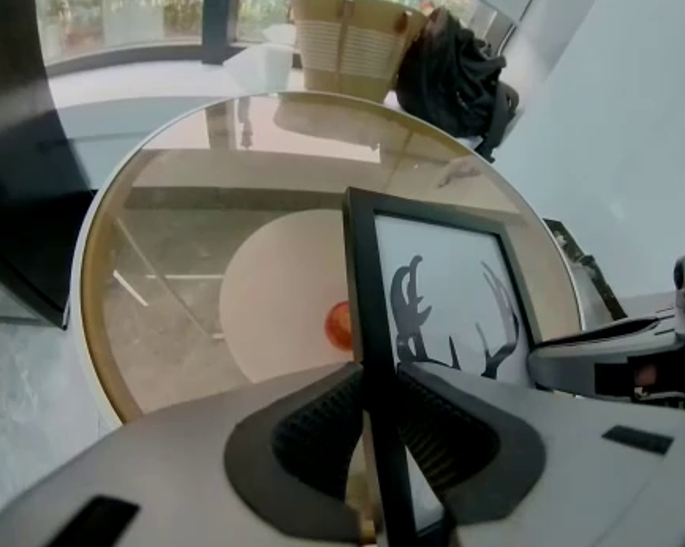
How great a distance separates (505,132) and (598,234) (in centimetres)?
115.2

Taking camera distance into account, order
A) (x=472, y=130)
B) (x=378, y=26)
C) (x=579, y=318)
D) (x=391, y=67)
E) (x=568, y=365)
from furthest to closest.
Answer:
(x=472, y=130)
(x=391, y=67)
(x=378, y=26)
(x=579, y=318)
(x=568, y=365)

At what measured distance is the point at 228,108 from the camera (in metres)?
0.30

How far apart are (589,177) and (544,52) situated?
74.9cm

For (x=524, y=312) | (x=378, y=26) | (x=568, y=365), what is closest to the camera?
(x=568, y=365)

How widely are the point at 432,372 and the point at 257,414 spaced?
69 millimetres

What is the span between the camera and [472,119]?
49.6 centimetres

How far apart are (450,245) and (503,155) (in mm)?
798

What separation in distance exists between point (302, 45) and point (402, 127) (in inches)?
12.71

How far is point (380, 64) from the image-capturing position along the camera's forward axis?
1.476 feet

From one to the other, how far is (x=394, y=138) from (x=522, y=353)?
449mm

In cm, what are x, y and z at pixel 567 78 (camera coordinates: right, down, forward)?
(65.9, -58.0, 38.3)

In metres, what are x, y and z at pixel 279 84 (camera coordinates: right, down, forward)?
(-0.168, -0.451, 0.475)

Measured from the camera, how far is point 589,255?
101.8cm

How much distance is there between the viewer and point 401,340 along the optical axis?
12.6 cm

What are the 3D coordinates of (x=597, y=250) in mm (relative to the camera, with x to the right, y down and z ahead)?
(1530, -99, 971)

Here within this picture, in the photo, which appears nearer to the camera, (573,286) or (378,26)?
(573,286)

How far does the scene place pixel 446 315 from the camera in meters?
0.14

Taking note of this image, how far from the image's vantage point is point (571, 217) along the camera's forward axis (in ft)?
3.32

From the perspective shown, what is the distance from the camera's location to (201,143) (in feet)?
0.98

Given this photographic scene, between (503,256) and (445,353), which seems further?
(503,256)

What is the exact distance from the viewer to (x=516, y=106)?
0.50 meters
